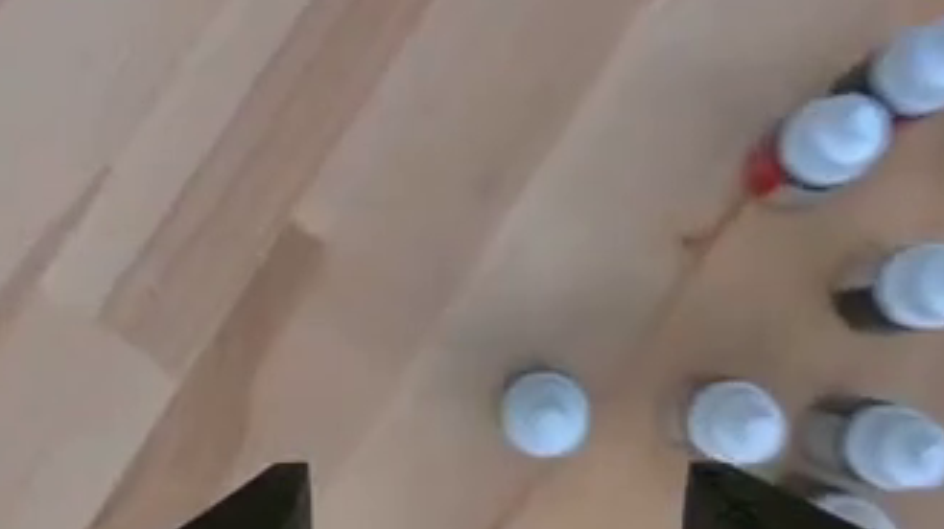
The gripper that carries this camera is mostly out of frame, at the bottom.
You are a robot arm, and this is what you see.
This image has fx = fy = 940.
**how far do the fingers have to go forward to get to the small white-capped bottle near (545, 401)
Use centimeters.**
7.7 cm forward.

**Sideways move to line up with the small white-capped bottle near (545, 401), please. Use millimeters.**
Roughly 13 mm right for the small white-capped bottle near (545, 401).

